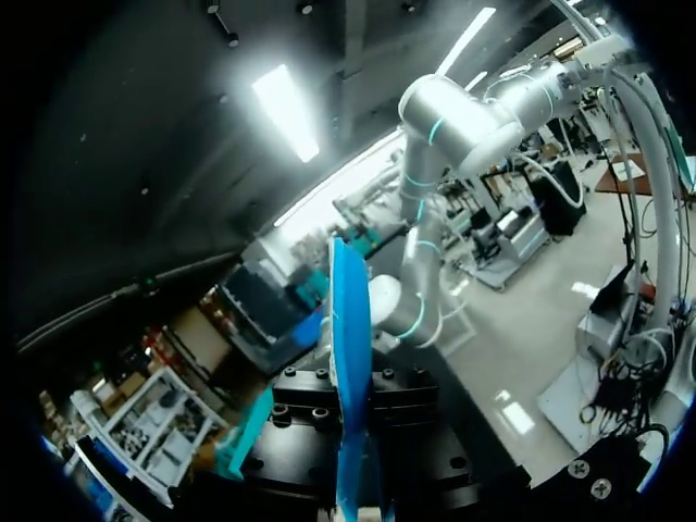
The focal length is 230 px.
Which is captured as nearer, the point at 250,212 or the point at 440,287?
the point at 440,287

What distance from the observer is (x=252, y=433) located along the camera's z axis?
563 mm

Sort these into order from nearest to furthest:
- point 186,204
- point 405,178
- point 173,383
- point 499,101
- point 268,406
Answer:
1. point 499,101
2. point 405,178
3. point 268,406
4. point 173,383
5. point 186,204

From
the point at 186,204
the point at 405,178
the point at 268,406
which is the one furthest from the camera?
the point at 186,204

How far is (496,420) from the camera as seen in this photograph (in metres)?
0.787

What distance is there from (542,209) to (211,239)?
5.770m

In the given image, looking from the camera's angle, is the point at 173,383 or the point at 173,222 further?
the point at 173,222

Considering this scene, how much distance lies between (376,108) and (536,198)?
4073mm

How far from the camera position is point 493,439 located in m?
0.269

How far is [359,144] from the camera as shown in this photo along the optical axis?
4.489m

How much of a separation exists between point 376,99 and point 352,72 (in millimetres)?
1542

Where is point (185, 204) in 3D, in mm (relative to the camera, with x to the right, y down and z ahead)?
(-2701, -998, 2839)

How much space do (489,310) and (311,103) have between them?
11.196 feet

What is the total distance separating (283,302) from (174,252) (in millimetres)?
3264

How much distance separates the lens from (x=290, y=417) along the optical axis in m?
0.067

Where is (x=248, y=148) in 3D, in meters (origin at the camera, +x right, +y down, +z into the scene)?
(-1.612, -1.807, 2.883)

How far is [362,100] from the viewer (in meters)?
3.540

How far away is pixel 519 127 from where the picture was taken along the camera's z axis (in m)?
0.236

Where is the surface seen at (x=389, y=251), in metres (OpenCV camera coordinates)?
(0.323, -0.146, 2.104)

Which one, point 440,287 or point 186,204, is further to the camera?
point 186,204

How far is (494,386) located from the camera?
977mm

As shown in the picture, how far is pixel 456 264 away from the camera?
99.21 inches

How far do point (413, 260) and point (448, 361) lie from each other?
1281mm
